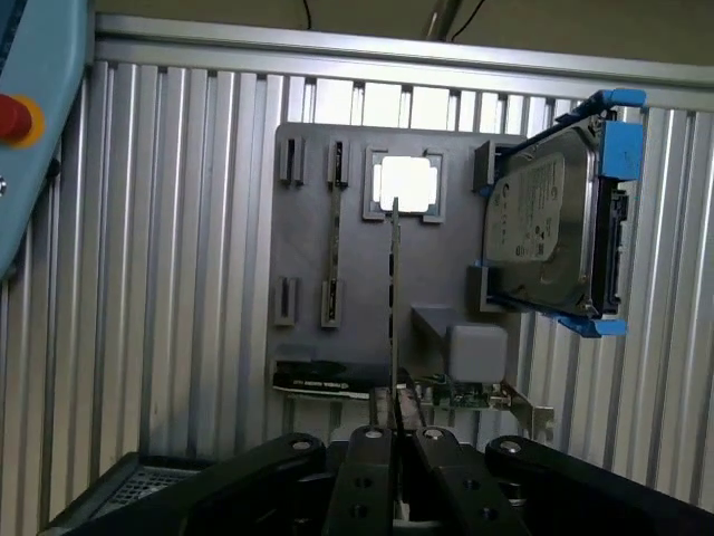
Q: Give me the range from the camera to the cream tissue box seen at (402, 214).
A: Not in the image
Q: Where in the image can you see any holder tray?
A: (308, 258)
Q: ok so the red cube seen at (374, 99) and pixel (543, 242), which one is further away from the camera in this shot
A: Not in this picture
Q: Distance, pixel (324, 312) to pixel (47, 516)?
A: About 0.290 m
Q: For this image, determine the depth of pixel (510, 449).
A: About 0.101 m
